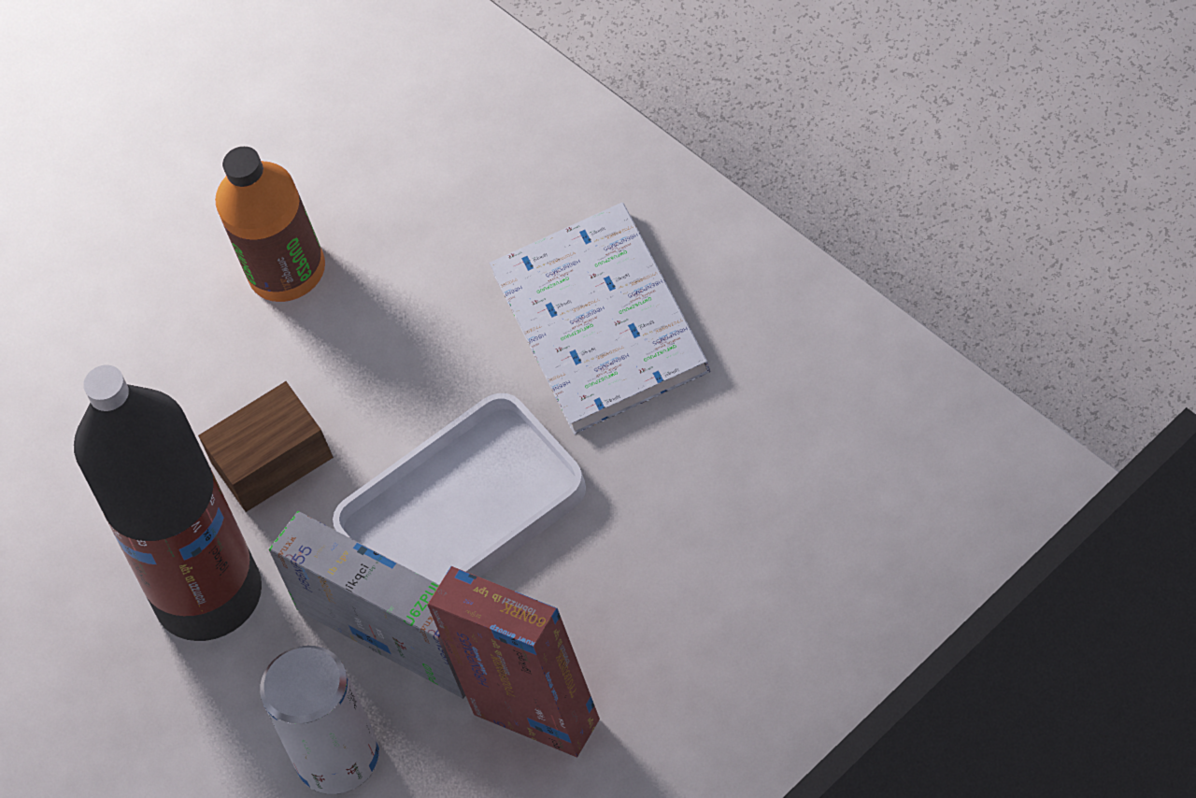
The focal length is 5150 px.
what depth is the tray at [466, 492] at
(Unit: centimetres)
403 cm from the camera.
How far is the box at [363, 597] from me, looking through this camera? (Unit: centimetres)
Somewhere near 389 cm.
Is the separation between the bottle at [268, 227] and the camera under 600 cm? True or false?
True
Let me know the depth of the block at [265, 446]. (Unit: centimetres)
Around 404 cm.
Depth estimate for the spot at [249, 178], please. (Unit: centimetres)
Somewhere near 405 cm.
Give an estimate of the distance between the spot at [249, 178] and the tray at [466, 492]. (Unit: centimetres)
It's about 30 cm.
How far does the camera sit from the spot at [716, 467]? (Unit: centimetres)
Maybe 400 cm.
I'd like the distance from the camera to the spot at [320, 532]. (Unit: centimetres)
About 392 cm from the camera.
